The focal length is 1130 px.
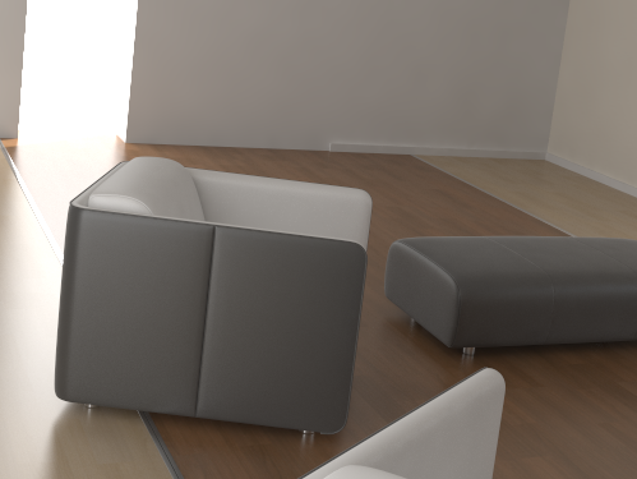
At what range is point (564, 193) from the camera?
779 centimetres

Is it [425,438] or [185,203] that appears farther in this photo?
[185,203]

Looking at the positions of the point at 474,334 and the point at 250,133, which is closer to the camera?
the point at 474,334

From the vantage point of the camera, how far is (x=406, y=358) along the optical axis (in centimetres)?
437

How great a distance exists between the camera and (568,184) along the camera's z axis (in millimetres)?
8118

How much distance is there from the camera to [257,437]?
3575 millimetres

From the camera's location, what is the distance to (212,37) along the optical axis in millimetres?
7773

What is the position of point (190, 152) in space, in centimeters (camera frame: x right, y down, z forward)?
(-86, -59, 770)

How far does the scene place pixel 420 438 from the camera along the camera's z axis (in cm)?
216

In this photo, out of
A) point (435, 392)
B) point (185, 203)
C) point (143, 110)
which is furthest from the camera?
point (143, 110)

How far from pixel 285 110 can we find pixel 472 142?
1590 mm

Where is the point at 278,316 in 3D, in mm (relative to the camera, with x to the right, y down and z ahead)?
(-117, 227, 3442)

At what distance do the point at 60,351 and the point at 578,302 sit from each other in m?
2.05

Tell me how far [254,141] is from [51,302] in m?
3.72

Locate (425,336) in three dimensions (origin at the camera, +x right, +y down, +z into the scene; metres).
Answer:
(0.44, 0.39, 4.63)

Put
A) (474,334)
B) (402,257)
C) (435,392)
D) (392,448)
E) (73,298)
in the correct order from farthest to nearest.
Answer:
1. (402,257)
2. (474,334)
3. (435,392)
4. (73,298)
5. (392,448)

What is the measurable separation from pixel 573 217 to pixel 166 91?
2.88 metres

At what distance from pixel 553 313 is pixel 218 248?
1.63m

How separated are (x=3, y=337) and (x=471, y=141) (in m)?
5.27

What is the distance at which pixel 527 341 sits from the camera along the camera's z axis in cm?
446

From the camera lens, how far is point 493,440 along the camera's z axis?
2.49 metres

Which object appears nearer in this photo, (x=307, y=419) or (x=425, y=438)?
(x=425, y=438)

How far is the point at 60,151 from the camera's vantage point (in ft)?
23.9
